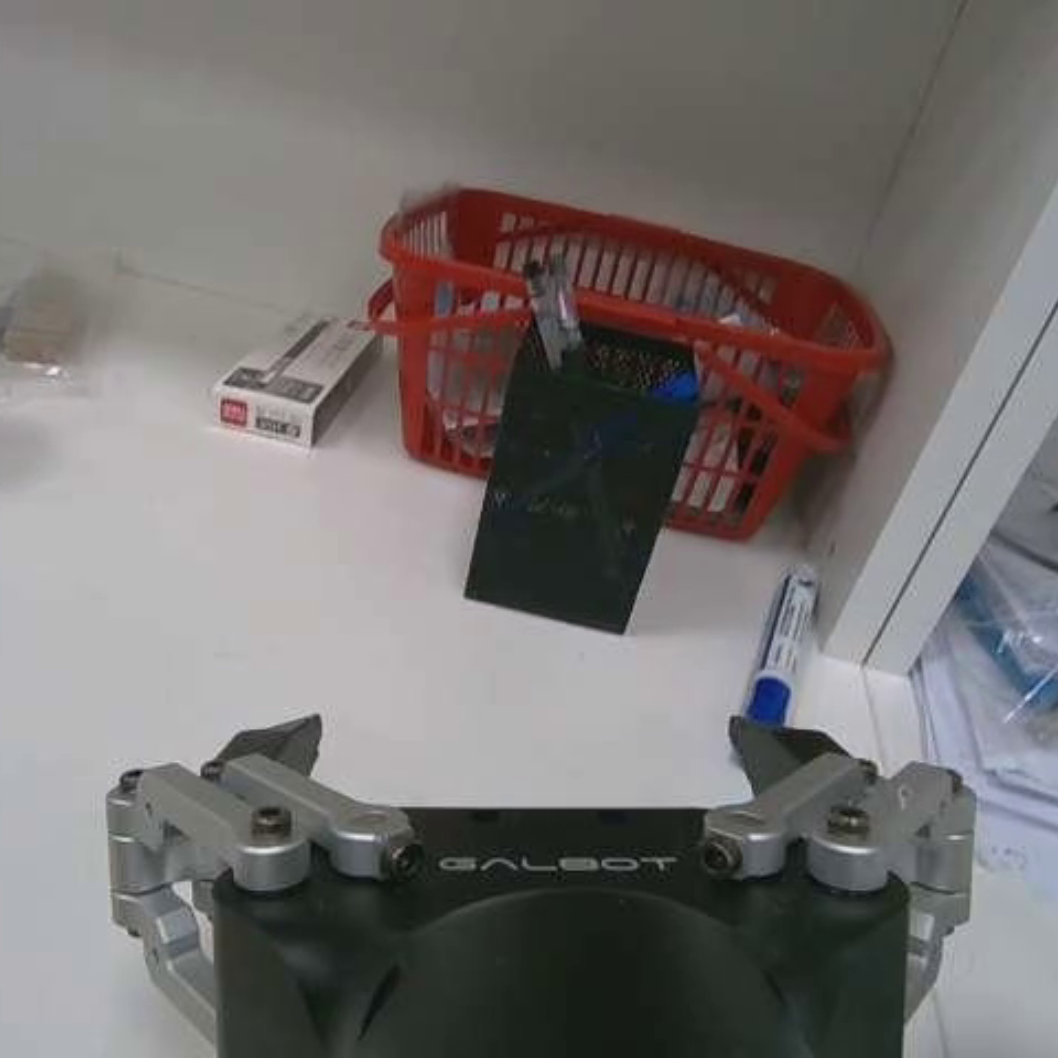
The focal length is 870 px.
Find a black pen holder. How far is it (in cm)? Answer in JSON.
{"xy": [583, 488], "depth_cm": 33.5}
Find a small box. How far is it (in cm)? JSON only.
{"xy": [296, 380], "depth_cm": 47.5}
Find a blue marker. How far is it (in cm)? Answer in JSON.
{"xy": [776, 651], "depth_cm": 37.4}
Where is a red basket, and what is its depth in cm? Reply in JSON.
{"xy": [796, 349], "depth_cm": 37.4}
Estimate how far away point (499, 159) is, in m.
0.54
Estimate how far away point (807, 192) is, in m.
0.51
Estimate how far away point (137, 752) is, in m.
0.28
